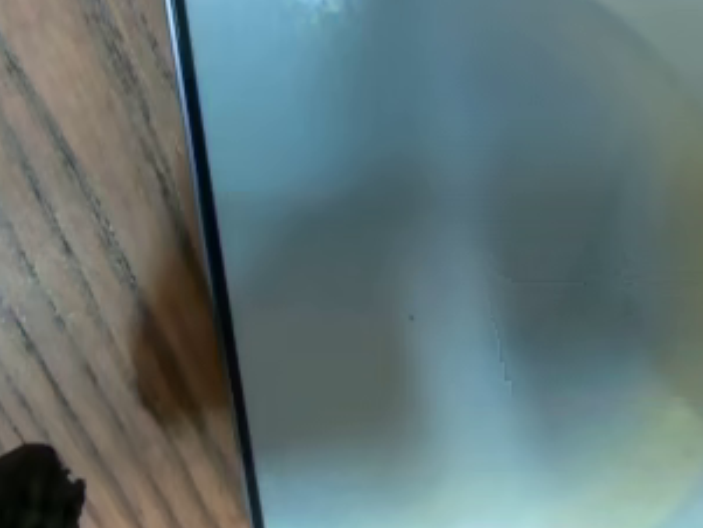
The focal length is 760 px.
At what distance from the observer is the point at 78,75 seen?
0.09 meters

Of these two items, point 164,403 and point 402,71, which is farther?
point 164,403

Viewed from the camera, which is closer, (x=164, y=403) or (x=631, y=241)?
(x=631, y=241)

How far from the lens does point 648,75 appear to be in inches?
2.94

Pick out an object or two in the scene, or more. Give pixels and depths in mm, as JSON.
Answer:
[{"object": "phone", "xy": [533, 220], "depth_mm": 83}]

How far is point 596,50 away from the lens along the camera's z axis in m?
0.07

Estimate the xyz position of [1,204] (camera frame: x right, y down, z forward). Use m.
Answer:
(-0.044, -0.008, 0.101)

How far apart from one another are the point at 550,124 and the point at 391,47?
1.8 centimetres

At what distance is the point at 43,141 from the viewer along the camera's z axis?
0.319 feet

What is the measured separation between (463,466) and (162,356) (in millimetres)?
44

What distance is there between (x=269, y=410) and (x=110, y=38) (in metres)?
0.05

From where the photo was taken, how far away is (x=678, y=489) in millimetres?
97

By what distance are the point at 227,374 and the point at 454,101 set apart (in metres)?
0.05

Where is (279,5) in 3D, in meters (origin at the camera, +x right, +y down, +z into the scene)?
(-0.007, -0.026, 0.077)

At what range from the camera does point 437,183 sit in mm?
83

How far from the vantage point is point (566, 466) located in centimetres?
9.7

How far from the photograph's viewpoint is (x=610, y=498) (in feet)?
0.32
